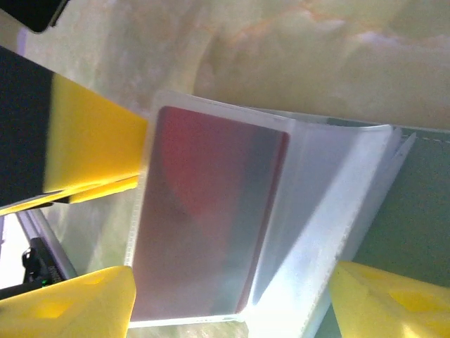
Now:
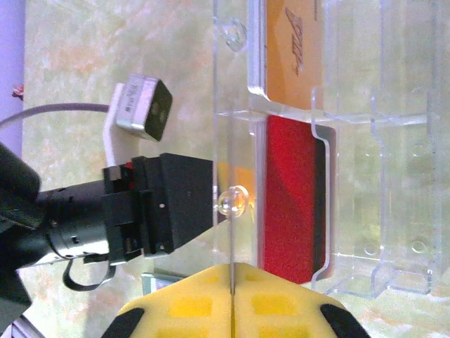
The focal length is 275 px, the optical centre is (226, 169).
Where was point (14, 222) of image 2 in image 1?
out of view
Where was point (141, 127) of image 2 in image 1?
moved
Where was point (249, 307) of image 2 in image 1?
on the gripper
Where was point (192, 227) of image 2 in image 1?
moved
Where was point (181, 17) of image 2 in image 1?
out of view
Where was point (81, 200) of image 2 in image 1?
out of view
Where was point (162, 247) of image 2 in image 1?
moved
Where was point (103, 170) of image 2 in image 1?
moved
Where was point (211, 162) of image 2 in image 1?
moved
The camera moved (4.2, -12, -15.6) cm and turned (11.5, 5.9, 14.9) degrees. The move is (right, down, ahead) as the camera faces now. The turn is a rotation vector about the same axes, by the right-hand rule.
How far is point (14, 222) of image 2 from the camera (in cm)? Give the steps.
In image 1: out of view, so can't triangulate
Depth by eye ≈ 17.1 cm
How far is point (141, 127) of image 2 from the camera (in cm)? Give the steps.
In image 1: it moved, so can't triangulate
Depth by eye ≈ 19.6 cm
